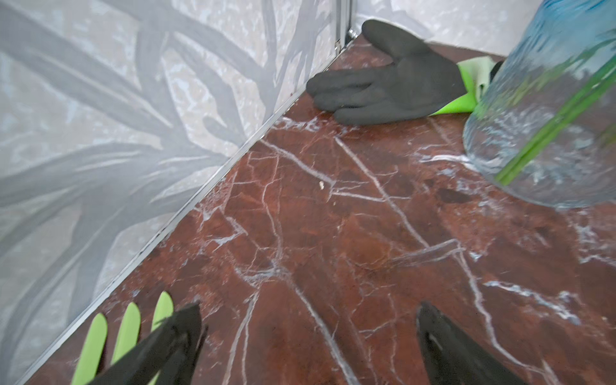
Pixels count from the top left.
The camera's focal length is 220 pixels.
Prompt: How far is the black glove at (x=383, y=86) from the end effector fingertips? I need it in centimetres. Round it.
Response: Roughly 25 centimeters.

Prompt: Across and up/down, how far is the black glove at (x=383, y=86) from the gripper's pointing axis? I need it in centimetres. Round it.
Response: 9 centimeters to the right, then 8 centimeters up.

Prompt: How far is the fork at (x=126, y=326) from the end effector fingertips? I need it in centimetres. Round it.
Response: Roughly 17 centimeters.

